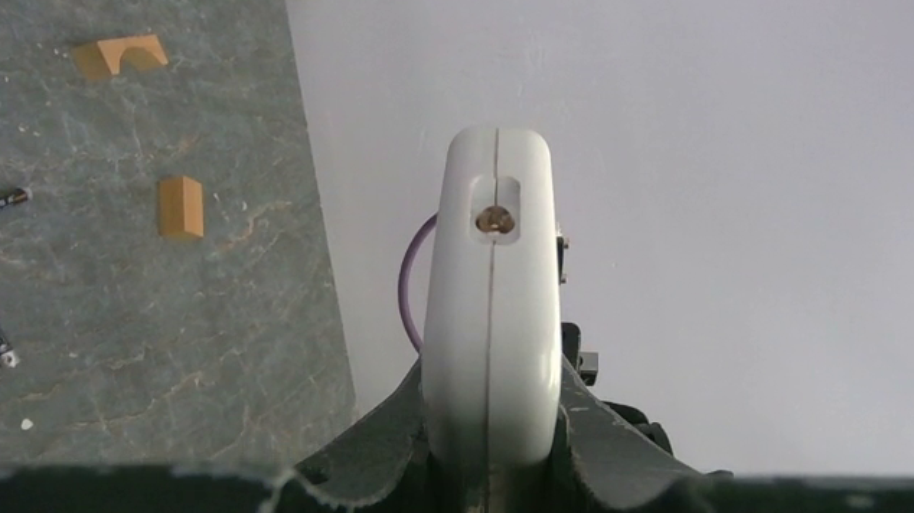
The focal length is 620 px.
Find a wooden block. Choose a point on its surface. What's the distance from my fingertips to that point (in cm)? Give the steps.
Where the fingertips would meet: pixel (492, 357), depth ≈ 14.9 cm
Wooden block: pixel (179, 188), depth ≈ 52.5 cm
Forward = object depth - fingertip depth = 52.5 - 14.9 = 37.6 cm
Right of the fingertips ≈ -27.1 cm
Down from the fingertips ≈ -9.4 cm
Straight-line distance = √(forward² + right² + down²) = √(37.6² + (-27.1)² + (-9.4)²) = 47.3 cm
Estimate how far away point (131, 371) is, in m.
0.46
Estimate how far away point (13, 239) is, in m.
0.39
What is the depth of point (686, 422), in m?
0.82
